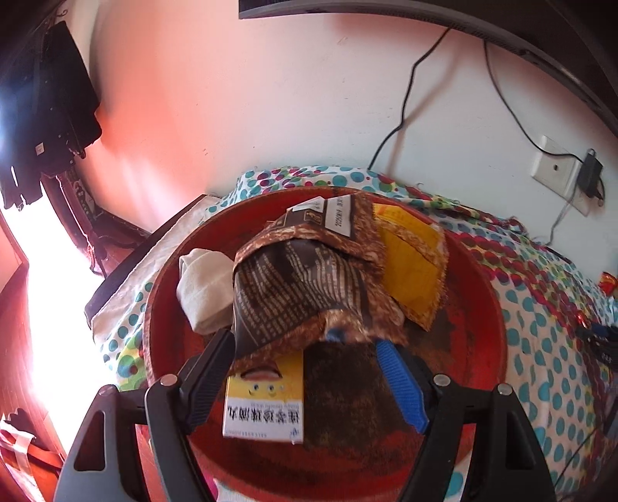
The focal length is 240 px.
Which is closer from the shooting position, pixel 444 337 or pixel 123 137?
pixel 444 337

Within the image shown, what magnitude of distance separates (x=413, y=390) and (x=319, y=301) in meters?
0.071

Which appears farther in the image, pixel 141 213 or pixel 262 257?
pixel 141 213

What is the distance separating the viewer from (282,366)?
0.148 m

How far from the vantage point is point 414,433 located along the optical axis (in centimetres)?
13.4

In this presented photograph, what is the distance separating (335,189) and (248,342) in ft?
0.737

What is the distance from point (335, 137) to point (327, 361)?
382mm

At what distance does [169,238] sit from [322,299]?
524 mm

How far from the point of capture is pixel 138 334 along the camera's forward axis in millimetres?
186

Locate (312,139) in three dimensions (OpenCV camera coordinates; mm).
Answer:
(15, -247, 414)

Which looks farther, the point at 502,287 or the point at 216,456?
the point at 502,287

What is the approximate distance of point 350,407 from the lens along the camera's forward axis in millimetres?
154

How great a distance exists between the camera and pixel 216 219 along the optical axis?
0.246 m

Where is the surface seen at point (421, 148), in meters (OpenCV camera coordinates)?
(0.198, -0.201, 0.331)

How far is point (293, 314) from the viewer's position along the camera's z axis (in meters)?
0.131

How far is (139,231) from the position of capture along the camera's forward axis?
1.152 m

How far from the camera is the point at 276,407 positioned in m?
0.128

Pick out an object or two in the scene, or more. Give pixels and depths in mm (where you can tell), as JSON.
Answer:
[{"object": "brown printed packet", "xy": [304, 290], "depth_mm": 129}, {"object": "white cloth", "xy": [203, 285], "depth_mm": 177}, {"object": "dark garment", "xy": [50, 112]}, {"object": "yellow packet", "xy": [413, 266], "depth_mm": 178}, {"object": "round red tray", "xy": [479, 328], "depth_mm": 181}, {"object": "yellow box", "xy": [267, 402], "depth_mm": 130}]
